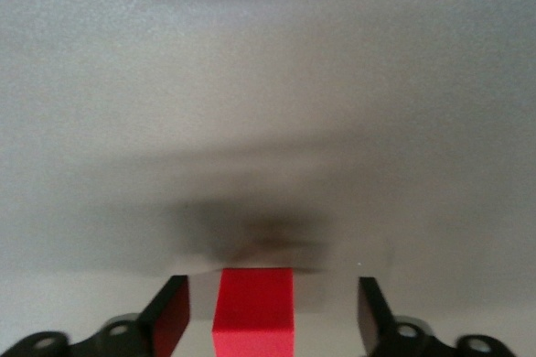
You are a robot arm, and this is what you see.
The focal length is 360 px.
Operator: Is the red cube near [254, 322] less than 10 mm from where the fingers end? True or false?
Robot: false
